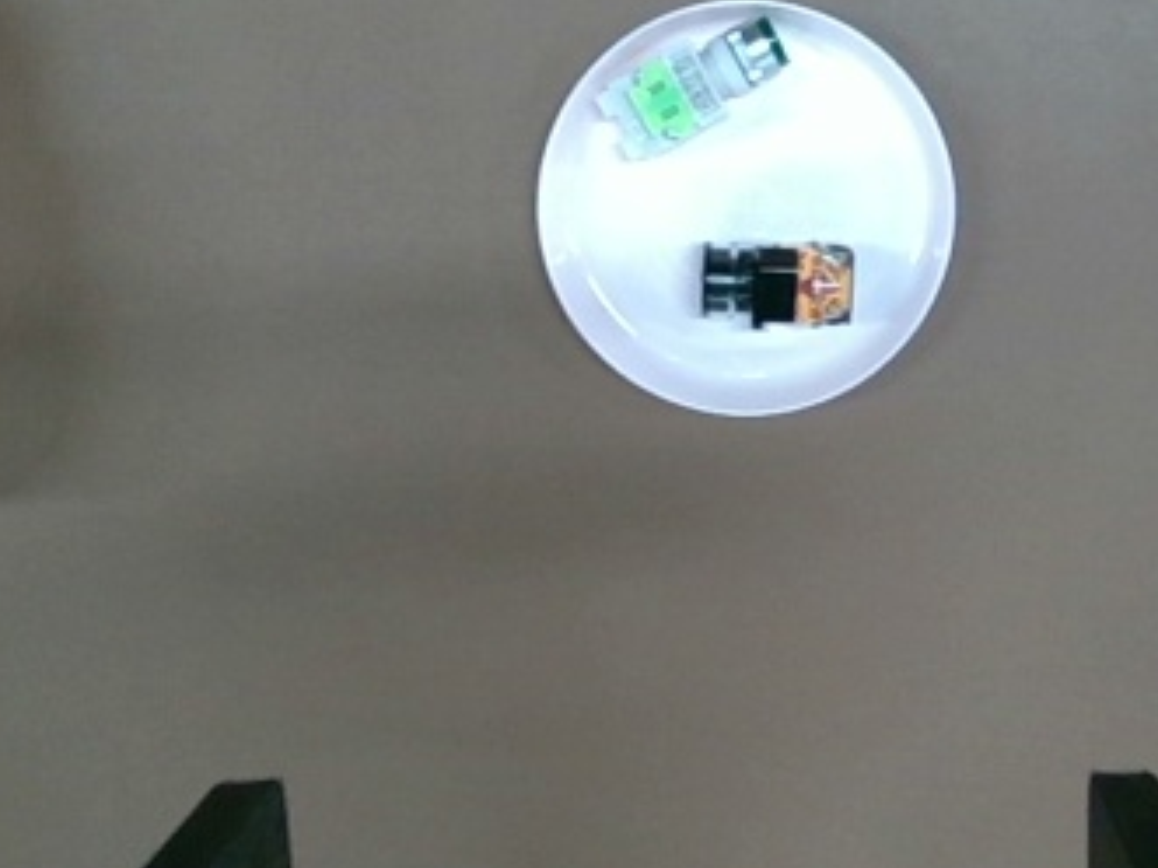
Is the measured width of the small pale pink plate at pixel (613, 309) below 30 cm?
A. No
B. Yes
Answer: B.
what move in the camera's directions, left/right, up/down and forward/back, gets the orange switch at pixel (785, 285) to where the small pale pink plate at pixel (613, 309) is?
A. left: 7.8 cm, down: 1.1 cm, forward: 2.3 cm
B. right: 7.8 cm, down: 1.1 cm, forward: 2.3 cm
Answer: A.
